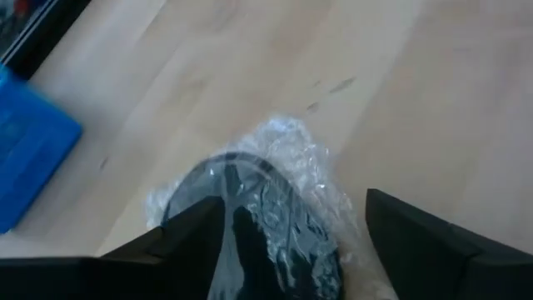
**Whether the blue tray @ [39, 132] is to the gripper's right. (Y/N)**
N

**if the hand moves 45mm straight ahead, does it still fall short of the blue tray
(Y/N)**
Y

**Please tell me how far I should go up or down in the gripper frame to center on the blue tray. Roughly is fine. Tell me briefly.**
Looks like 9mm up.

